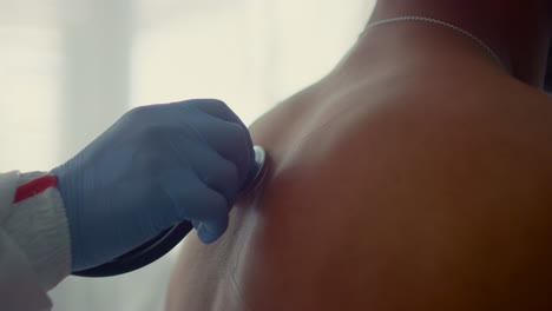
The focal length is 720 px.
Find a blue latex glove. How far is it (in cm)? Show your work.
Pixel: (153, 177)
Edge pixels: (69, 222), (245, 127)
Size in the image = √((245 - 69)² + (222 - 127)²) = 200 px
Actual size ≈ 13.9 cm
Distance = focal length × actual size / size in the image = 720 × 13.9 / 200 = 50.0 cm
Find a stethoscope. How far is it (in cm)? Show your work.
Pixel: (166, 236)
Edge pixels: (81, 276), (265, 167)
Size in the image = √((265 - 81)² + (276 - 167)²) = 214 px
Actual size ≈ 15.6 cm
Distance = focal length × actual size / size in the image = 720 × 15.6 / 214 = 52.5 cm
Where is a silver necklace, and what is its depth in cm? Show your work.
Pixel: (446, 25)
Edge pixels: (369, 24), (505, 66)
Size in the image = √((505 - 369)² + (66 - 24)²) = 142 px
Actual size ≈ 11.6 cm
Distance = focal length × actual size / size in the image = 720 × 11.6 / 142 = 58.8 cm
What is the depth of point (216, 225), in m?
0.504
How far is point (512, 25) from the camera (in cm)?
60.7
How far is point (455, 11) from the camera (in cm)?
58.9
